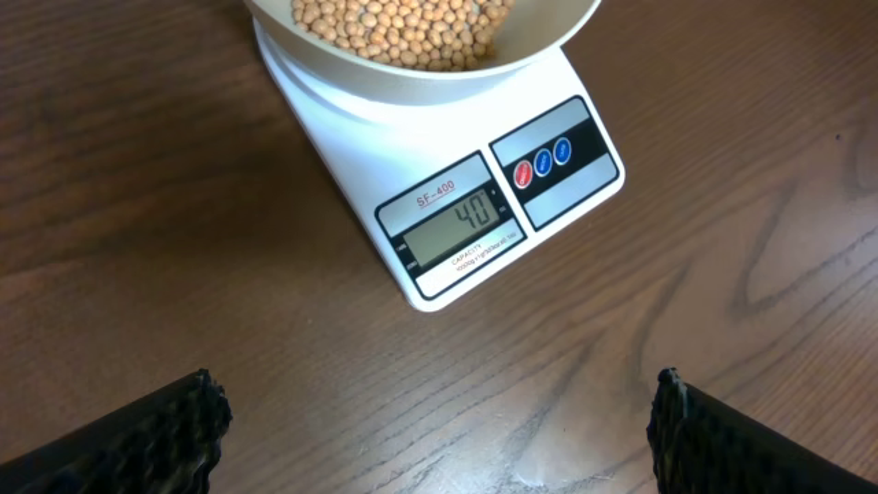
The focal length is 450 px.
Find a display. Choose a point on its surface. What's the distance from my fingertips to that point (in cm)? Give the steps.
Where the fingertips would meet: at (437, 405), depth ~ 9.5 cm
Display: at (471, 217), depth ~ 23.7 cm
Ahead = object depth - fingertip depth = 23.7 - 9.5 = 14.2 cm
Right of the fingertips ~ 1.6 cm
Down from the fingertips ~ -5.0 cm
Distance = sqrt(ahead**2 + right**2 + down**2) = sqrt(14.2**2 + 1.6**2 + (-5.0)**2) = 15.1 cm
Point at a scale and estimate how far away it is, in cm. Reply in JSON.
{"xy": [471, 173], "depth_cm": 23.7}
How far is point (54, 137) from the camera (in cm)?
21.3
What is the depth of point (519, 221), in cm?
24.5
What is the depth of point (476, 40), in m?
0.22
